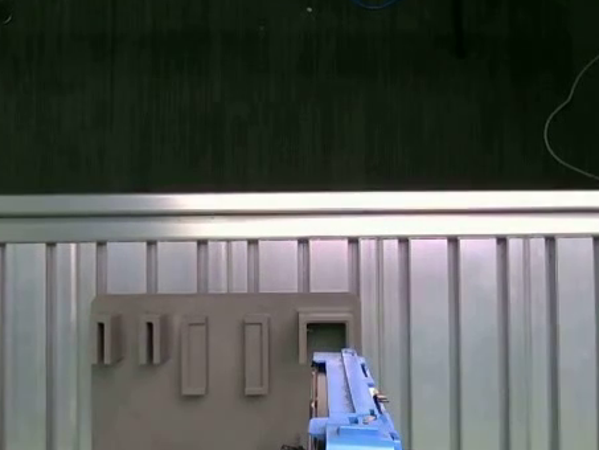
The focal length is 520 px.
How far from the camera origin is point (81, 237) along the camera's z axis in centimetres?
41.7

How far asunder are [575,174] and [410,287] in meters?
1.029

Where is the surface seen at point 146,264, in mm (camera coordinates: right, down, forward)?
(-120, 31, 415)

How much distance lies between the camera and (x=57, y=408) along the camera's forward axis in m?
0.408

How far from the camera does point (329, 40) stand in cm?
126.0

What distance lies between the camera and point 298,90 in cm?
125.0

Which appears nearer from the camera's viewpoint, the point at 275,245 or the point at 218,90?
the point at 275,245

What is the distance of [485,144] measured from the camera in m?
1.246

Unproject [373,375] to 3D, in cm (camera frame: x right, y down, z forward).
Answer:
(5.9, 11.9, 40.7)

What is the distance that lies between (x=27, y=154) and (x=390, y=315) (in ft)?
3.661

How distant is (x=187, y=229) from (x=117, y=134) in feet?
3.008

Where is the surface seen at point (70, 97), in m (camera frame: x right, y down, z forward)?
(-0.533, -0.297, 1.250)

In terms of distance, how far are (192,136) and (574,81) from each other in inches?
36.80

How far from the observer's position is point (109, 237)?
0.416 metres

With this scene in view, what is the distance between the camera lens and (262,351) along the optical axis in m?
0.394

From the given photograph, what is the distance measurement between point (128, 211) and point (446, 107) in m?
1.003

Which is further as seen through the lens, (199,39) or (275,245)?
(199,39)

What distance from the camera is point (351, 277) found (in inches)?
16.31

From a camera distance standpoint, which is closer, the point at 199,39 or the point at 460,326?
the point at 460,326

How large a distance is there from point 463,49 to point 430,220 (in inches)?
38.98

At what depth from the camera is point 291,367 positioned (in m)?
0.399
